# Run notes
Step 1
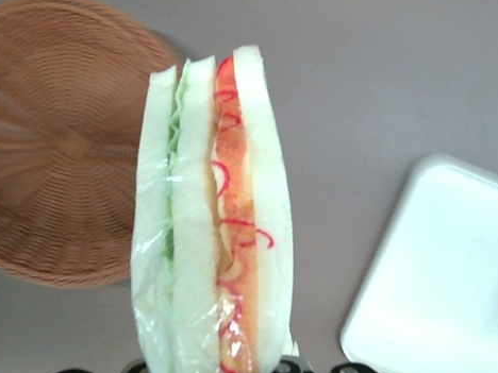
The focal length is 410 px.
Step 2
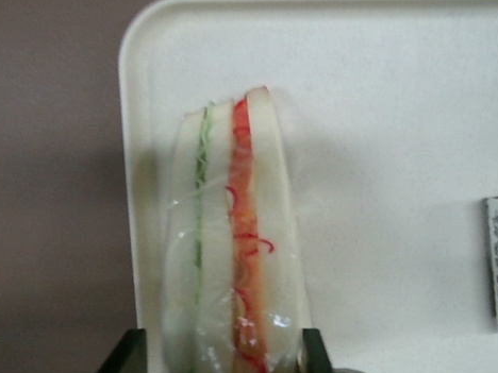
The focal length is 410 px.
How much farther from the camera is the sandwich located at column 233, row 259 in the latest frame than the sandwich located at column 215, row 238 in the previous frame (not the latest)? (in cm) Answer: 3.4
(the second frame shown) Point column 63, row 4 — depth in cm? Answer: 21.6
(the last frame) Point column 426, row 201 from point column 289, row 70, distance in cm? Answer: 9.9
